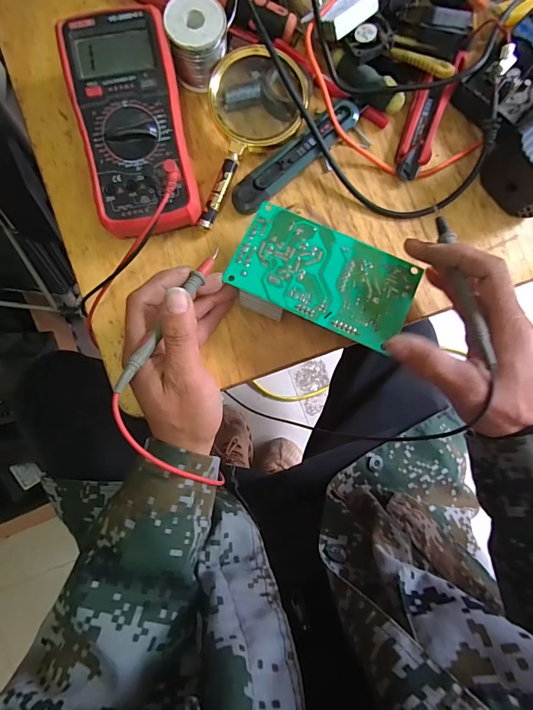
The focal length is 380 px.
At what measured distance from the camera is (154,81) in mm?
323

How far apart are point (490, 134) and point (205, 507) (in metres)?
0.404

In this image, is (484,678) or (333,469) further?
(333,469)

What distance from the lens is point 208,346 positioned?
1.162ft

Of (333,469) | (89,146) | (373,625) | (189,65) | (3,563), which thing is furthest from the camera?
(3,563)

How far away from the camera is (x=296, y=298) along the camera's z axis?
0.314m

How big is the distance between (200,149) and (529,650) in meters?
0.452

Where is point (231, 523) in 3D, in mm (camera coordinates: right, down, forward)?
(-33, 157, 356)

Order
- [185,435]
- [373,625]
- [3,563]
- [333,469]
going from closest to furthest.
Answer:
[373,625]
[185,435]
[333,469]
[3,563]

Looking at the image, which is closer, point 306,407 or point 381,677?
point 381,677

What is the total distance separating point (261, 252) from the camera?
32.3 centimetres

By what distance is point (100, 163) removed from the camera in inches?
12.71

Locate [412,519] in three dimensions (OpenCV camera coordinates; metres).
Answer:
(0.149, 0.168, 0.390)

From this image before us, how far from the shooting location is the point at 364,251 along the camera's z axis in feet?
1.074

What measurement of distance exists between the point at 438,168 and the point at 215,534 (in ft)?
1.335

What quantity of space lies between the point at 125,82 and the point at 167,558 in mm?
383

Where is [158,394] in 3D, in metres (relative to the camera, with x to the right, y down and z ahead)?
(-0.076, 0.028, 0.267)

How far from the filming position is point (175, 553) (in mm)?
280

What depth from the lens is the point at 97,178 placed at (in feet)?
1.063

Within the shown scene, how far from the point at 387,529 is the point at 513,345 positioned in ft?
0.652

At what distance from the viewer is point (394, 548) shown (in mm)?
340

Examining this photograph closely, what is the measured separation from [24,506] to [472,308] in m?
0.738

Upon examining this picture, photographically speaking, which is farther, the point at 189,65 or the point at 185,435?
the point at 189,65
